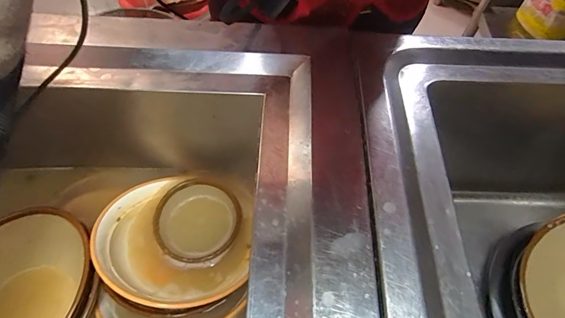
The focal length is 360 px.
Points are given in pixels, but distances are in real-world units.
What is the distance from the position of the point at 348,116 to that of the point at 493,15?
1.432 m

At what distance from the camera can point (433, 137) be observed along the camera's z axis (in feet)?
1.213

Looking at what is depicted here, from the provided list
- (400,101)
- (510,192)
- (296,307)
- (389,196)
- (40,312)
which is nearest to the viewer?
(296,307)

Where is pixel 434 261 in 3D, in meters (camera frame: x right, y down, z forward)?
(0.124, 0.084, 0.294)

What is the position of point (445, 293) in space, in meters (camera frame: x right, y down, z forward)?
(0.129, 0.106, 0.285)

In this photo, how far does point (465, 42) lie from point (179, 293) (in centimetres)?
47.2

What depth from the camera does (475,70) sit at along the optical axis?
0.415 meters

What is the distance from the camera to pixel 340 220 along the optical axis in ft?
1.033

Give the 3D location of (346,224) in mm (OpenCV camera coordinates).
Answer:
(56, 57, 313)

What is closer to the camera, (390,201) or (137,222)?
(390,201)

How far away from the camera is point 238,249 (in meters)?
0.508

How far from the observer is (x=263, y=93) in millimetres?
403

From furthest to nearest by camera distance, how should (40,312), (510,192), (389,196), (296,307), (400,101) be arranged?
(510,192), (40,312), (400,101), (389,196), (296,307)

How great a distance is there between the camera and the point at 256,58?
41.4 cm

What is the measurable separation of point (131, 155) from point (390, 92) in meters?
0.394

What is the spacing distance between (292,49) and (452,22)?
1.497 meters

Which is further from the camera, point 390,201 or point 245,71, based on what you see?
point 245,71

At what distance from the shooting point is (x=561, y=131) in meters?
0.616

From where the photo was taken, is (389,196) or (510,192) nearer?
(389,196)

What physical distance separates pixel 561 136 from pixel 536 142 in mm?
39

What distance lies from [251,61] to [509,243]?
0.488 m

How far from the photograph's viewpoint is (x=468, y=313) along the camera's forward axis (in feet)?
0.900

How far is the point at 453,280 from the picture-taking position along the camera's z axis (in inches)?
11.44
